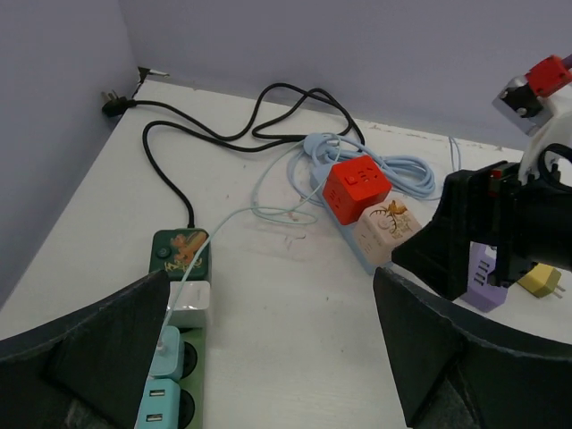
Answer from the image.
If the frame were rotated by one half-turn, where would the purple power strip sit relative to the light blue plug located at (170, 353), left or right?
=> left
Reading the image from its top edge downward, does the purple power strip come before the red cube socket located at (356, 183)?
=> no
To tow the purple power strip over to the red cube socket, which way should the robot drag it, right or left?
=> left
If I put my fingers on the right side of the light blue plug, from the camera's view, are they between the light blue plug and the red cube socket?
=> yes
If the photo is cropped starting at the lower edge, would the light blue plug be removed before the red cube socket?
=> yes
